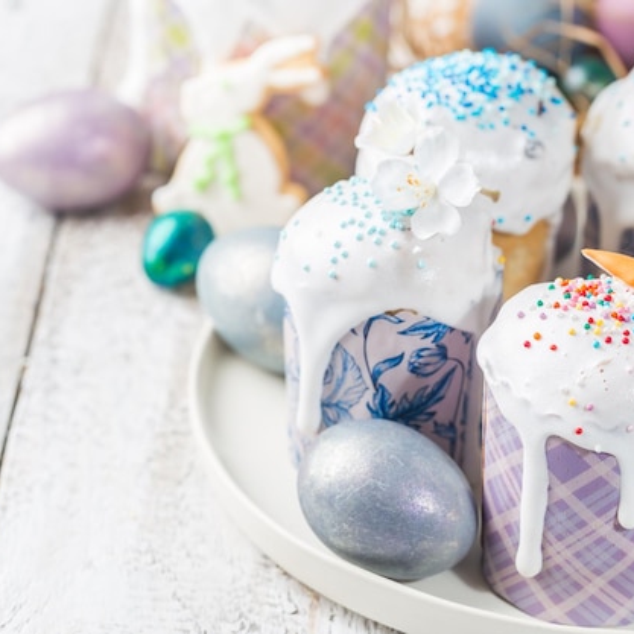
Could you figure out which of the white bunny figurine at 240,139 and the easter cake at 596,441 is farther away?
white bunny figurine

How far into the scene is the easter egg at 386,499, counting from the camera? I need it in millimetres. Digits only.
633

Any idea how far the easter egg at 386,499 is from the white bunny figurine at 240,139? I need it in millimetres. Digits only.
250

How much distance separates the camera from the purple plaid paper wrapper at 586,534? I need it in millimetres. Digits only.
627

Need depth of the blue floral paper wrapper at 400,382 from the camera. I need it in millimetres. Digits only.
675

Along the viewing direction, how far away is the point at 429,212? I need it in millimetres. Digits only.
649

Find the distance between the point at 339,365 and the camera. I need it in millimetres. Digits only.
676

What's the distance to the point at 476,292 from the camera position? I need it in millimetres. Digits only.
665

